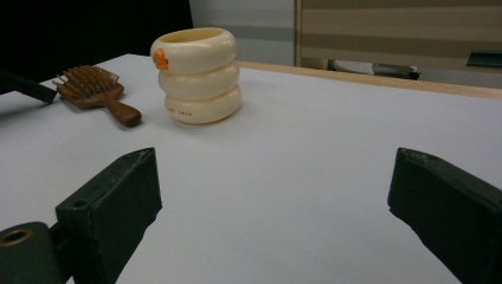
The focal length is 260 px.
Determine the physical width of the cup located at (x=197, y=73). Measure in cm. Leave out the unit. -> 9.4
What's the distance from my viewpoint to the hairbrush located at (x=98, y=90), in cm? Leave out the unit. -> 39.8
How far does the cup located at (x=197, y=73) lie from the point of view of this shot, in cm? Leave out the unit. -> 28.9
